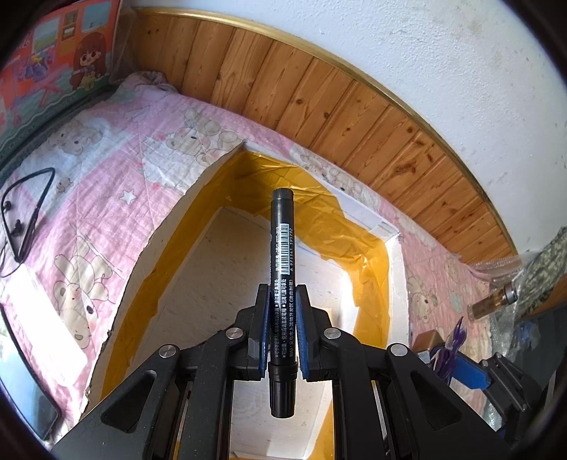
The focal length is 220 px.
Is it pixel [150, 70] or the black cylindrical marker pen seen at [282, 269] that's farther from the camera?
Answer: Pixel [150, 70].
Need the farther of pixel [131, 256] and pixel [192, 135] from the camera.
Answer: Pixel [192, 135].
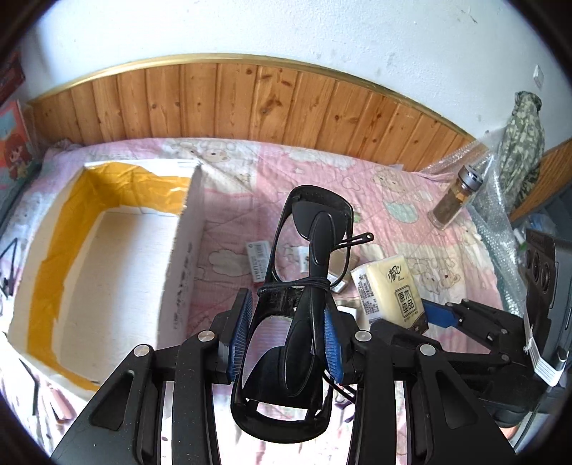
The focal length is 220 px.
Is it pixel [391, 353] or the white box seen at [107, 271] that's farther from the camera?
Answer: The white box seen at [107, 271].
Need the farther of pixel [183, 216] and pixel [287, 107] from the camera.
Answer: Pixel [287, 107].
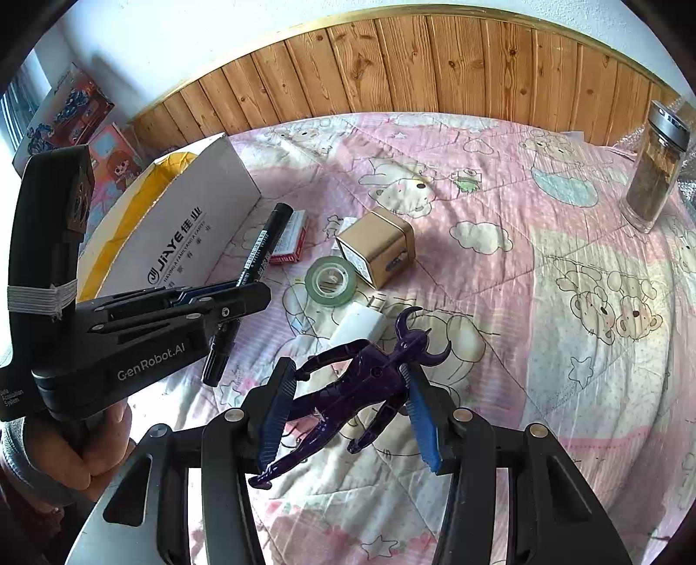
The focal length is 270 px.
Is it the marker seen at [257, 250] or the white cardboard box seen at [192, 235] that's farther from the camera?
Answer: The white cardboard box.
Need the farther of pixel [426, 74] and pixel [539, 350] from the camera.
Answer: Pixel [426, 74].
